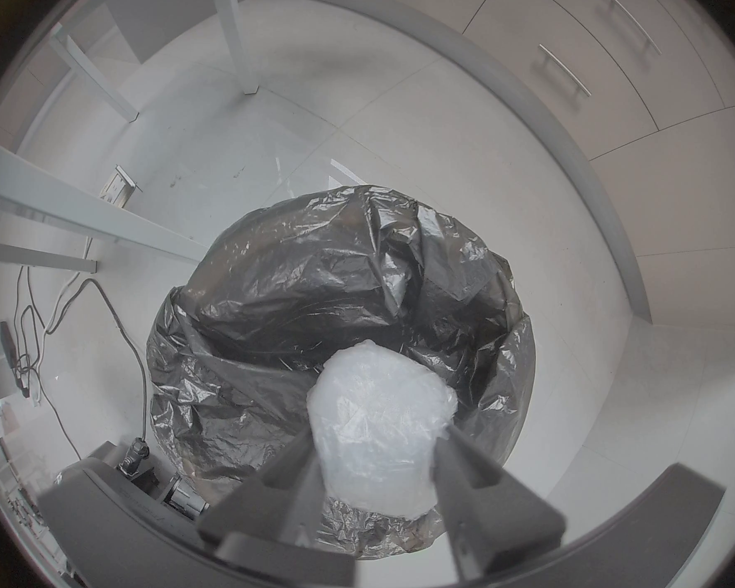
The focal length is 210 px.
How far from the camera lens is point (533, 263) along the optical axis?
0.419 m

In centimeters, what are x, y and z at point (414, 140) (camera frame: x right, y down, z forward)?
(9.1, -30.9, 37.2)

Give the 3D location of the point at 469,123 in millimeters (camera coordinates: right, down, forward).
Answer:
(236, -406, 398)

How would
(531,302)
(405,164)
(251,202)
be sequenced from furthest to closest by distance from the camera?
(531,302) → (405,164) → (251,202)

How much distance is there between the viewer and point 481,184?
39.7cm

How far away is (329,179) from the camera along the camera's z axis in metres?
0.343

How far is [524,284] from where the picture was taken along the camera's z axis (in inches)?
16.21

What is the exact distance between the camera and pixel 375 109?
359 mm

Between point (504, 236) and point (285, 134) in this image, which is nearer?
point (285, 134)

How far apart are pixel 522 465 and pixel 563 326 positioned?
0.418 metres

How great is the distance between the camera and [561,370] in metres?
0.441

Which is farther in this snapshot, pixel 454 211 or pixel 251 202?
pixel 454 211

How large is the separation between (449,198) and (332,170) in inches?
8.81

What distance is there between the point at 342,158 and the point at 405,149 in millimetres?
126

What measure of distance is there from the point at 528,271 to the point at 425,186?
11.80 inches

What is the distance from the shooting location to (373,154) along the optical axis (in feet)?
1.173

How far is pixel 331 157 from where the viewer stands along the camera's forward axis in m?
0.344

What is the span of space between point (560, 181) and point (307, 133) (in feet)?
2.259

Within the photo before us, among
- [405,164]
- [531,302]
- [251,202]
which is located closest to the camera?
[251,202]

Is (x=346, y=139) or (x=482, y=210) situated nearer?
(x=346, y=139)

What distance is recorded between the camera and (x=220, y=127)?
30.5 centimetres

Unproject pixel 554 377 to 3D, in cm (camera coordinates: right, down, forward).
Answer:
(50.3, 22.2, 43.5)

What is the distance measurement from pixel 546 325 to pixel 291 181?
63.3 centimetres
